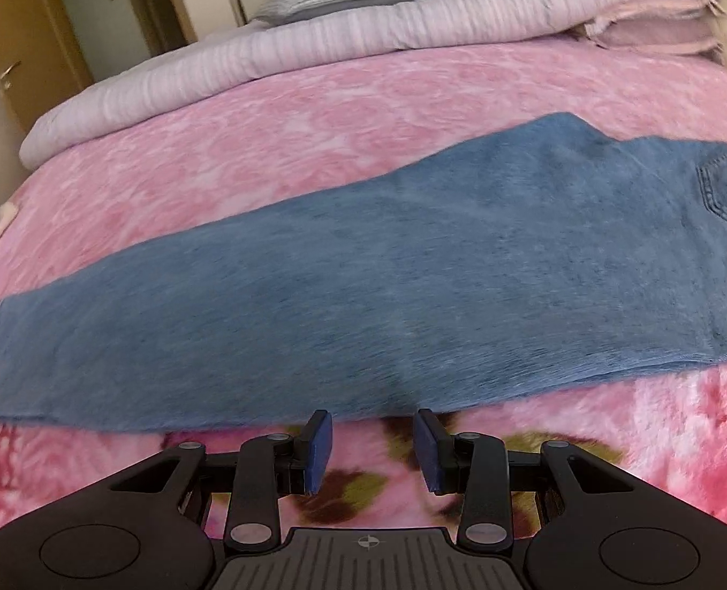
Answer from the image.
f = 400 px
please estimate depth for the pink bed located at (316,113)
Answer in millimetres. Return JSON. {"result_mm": 527}
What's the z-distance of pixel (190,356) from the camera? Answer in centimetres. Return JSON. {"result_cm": 22}
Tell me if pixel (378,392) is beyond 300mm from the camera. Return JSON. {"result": false}
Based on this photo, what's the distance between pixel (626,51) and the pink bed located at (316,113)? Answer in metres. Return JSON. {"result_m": 0.72}
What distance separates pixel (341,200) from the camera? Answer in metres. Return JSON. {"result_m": 0.30}
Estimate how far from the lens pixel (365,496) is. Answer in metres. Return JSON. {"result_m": 0.16}
